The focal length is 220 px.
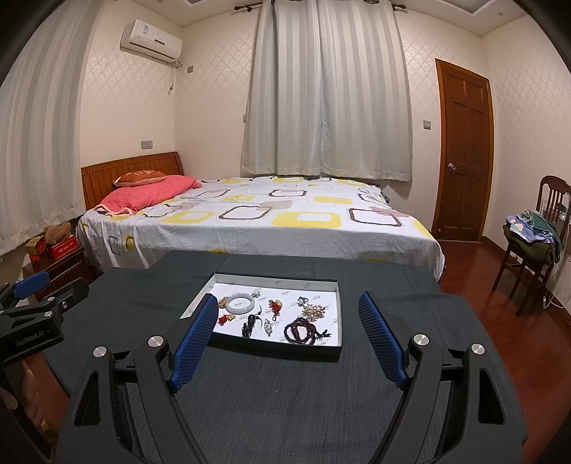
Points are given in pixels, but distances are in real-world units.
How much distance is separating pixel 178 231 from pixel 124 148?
1.446 meters

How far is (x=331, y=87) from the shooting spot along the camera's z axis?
1629 millimetres

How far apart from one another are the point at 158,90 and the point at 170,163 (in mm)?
887

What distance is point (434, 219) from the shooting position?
1998mm

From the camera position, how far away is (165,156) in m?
1.991

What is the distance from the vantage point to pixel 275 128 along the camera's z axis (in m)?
1.923

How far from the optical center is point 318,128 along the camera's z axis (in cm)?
182.2

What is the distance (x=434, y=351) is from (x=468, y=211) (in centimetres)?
270.8

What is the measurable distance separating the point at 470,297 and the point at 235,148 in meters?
2.522

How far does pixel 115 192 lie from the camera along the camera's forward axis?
48.26 inches

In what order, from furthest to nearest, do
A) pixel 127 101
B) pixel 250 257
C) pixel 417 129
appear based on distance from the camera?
1. pixel 417 129
2. pixel 127 101
3. pixel 250 257

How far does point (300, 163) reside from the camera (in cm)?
198.5

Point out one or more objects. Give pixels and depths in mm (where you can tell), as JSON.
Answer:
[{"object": "wooden door", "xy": [460, 150], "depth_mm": 1633}, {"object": "bed", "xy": [250, 221], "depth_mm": 853}, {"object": "dark bead bracelet", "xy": [302, 332]}, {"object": "white jade bangle", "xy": [242, 304]}, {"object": "table", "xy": [286, 393], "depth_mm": 281}]

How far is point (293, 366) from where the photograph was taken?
0.332m

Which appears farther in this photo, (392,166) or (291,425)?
(392,166)

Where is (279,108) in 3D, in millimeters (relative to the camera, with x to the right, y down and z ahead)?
(-79, -1221, 1777)

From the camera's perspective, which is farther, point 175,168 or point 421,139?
point 175,168

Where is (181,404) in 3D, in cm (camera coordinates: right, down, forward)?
(-16.9, 26.0, 24.1)
